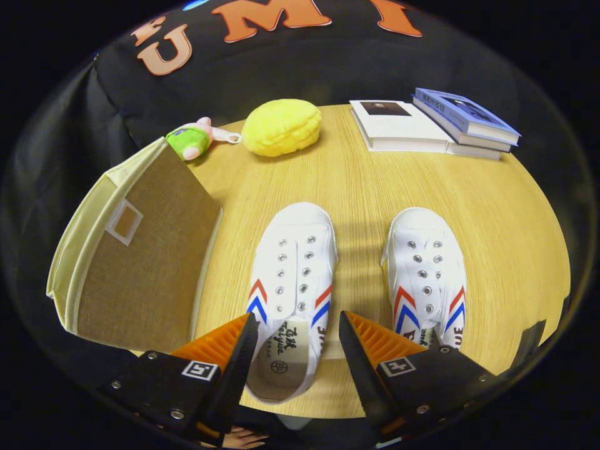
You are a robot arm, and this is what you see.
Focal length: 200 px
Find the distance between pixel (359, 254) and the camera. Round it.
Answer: 9 in
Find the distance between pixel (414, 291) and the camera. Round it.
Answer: 6 in
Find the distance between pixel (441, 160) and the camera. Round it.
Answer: 12 in
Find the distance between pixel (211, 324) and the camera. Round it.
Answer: 8 in
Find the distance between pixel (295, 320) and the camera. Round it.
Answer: 6 in
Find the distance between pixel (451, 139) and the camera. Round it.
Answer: 11 in
